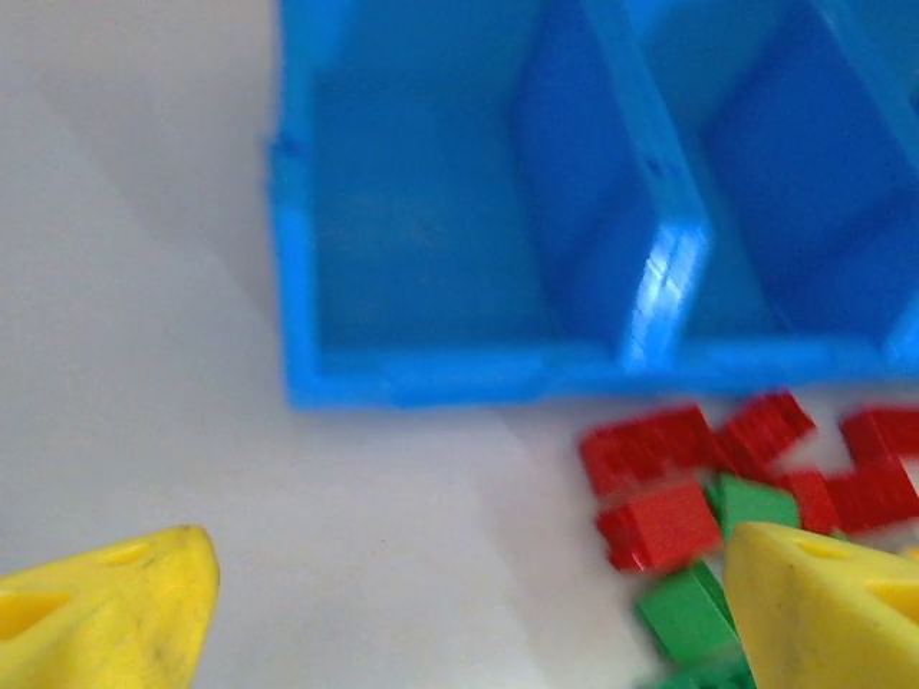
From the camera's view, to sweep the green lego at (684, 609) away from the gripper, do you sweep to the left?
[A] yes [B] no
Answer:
[B] no
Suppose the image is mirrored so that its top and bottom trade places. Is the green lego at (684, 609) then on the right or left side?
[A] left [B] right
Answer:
[B] right
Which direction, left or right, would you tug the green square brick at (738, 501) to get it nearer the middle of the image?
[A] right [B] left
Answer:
[B] left
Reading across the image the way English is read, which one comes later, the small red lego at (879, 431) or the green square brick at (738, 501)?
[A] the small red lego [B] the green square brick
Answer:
[A] the small red lego
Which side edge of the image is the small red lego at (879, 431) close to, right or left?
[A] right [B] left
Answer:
[A] right
